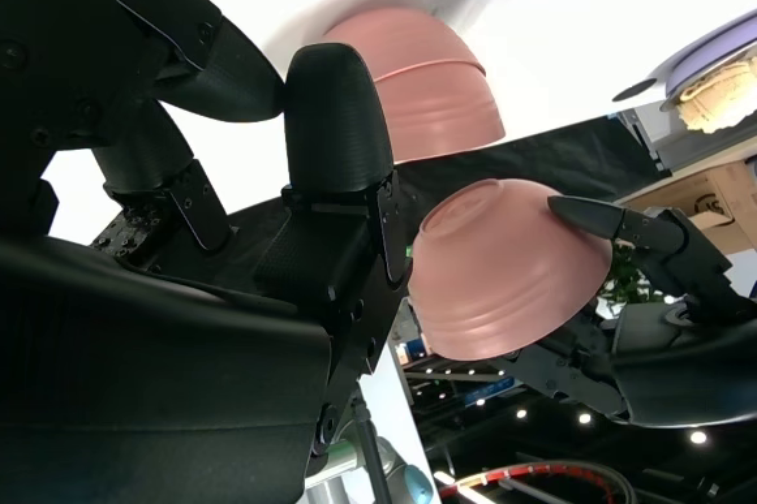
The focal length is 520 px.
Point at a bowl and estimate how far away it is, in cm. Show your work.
Location: (503, 272)
Endpoints: (434, 209), (554, 328)
Apparent span = sqrt((554 - 434)^2 + (328 - 209)^2) = 169 px
Real span: about 9.7 cm
Depth = focal length * real span / apparent span = 520 * 9.7 / 169 = 29.8 cm
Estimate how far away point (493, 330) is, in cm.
27.6
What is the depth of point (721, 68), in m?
0.614
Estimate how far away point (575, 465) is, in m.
4.223
